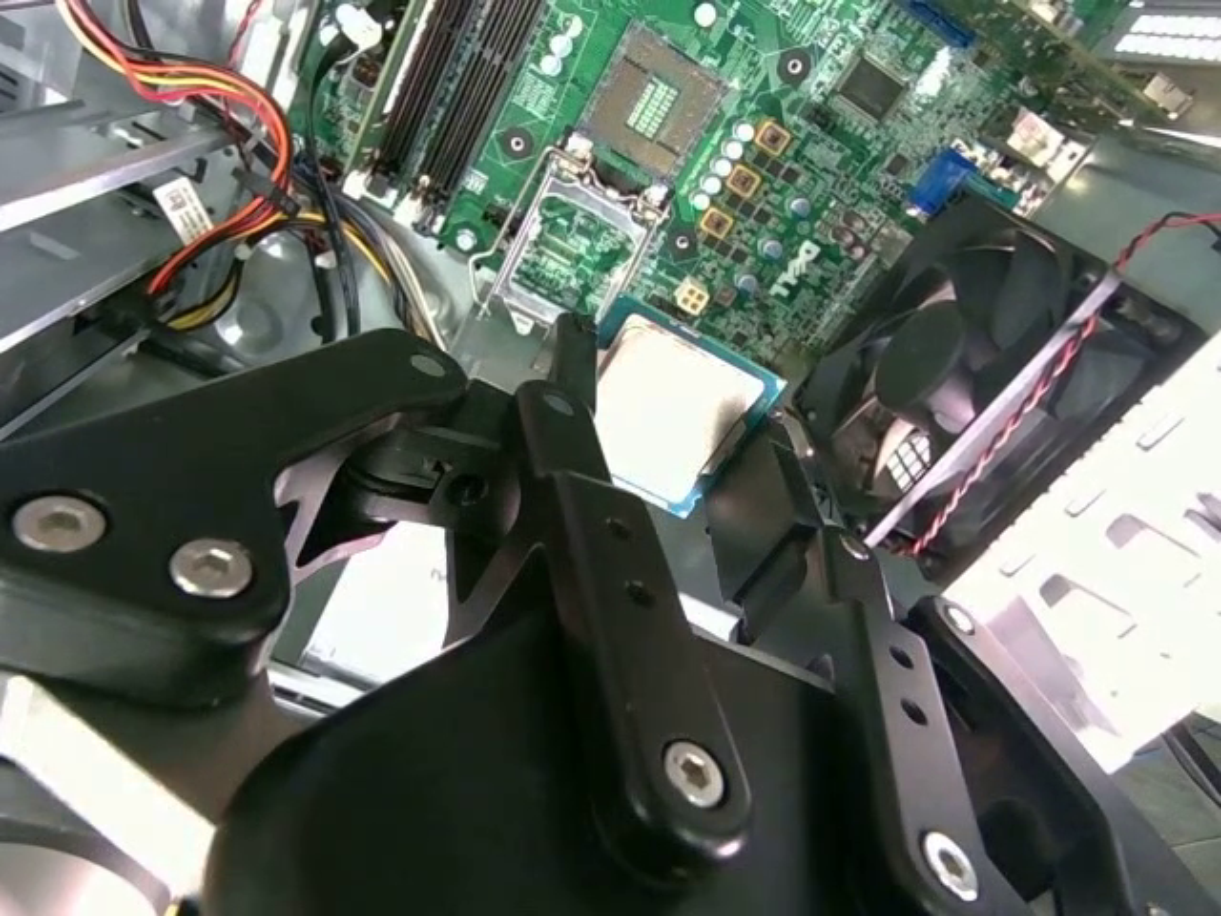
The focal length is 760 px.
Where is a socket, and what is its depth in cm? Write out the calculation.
Pixel: (651, 107)
Edge pixels: (603, 72), (704, 133)
Span in the image = √((704 - 603)² + (133 - 72)²) = 118 px
Real span ≈ 4.3 cm
Depth = focal length × real span / span in the image = 760 × 4.3 / 118 = 27.7 cm
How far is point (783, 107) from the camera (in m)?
0.280
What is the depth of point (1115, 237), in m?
0.222
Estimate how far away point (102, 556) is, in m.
0.061
